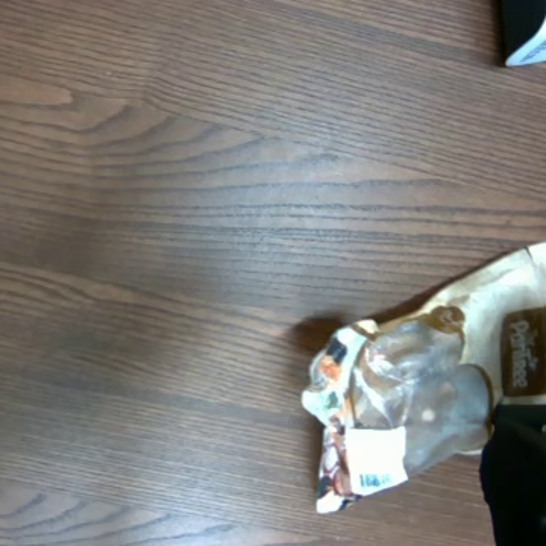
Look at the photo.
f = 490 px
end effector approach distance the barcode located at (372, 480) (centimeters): 17.1
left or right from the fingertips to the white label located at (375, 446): right
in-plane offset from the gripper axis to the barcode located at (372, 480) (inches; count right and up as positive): 4.2, -8.0
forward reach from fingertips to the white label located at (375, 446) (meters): 0.181
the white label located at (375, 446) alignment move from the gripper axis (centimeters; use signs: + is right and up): 10.9, -18.3
